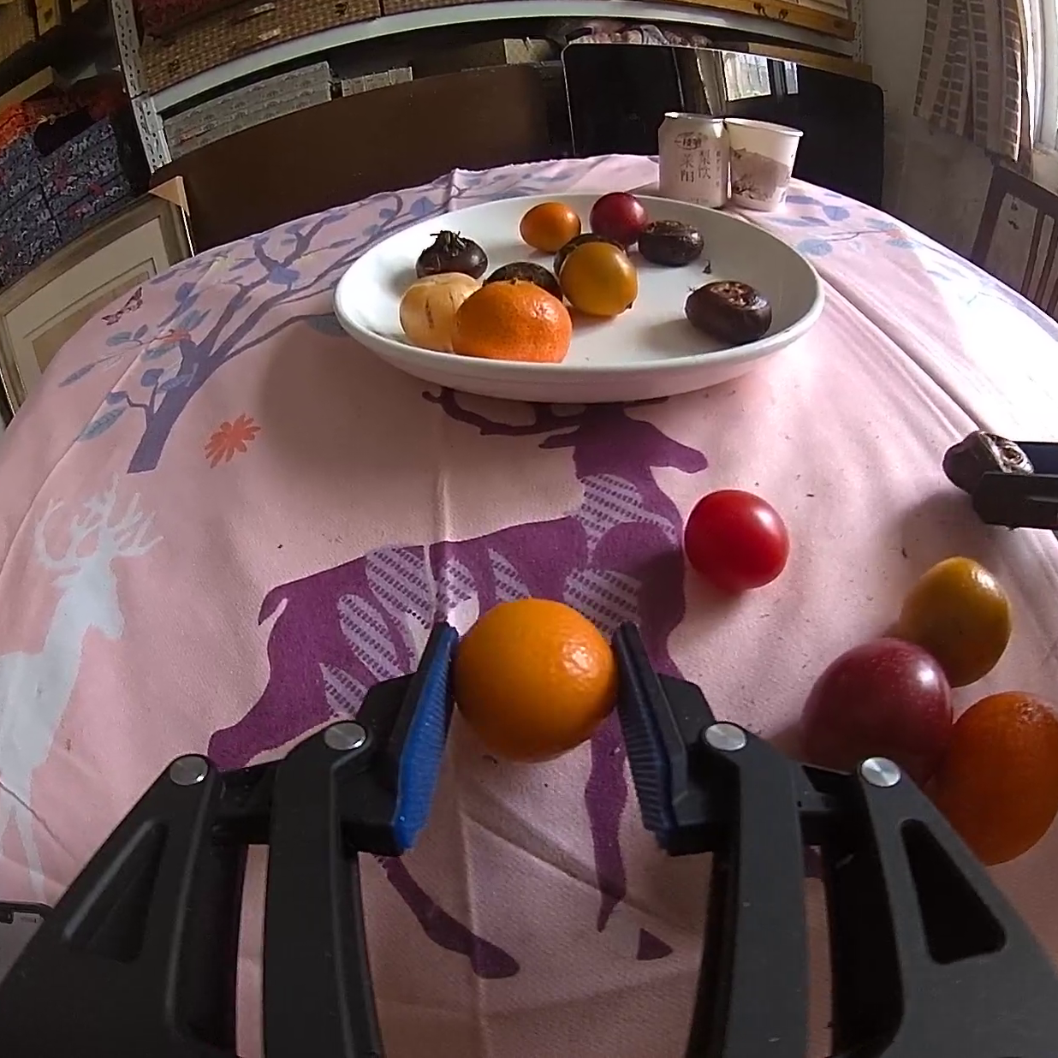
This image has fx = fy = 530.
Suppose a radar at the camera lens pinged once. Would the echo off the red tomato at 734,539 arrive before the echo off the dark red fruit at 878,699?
No.
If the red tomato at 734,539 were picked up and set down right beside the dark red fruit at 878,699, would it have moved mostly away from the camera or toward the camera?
Toward the camera.
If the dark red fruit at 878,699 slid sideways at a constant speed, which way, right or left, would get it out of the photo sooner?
Right.
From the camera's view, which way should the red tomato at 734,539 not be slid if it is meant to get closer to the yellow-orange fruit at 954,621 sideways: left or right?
Left.
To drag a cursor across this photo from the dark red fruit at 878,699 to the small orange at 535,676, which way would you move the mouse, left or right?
Left.
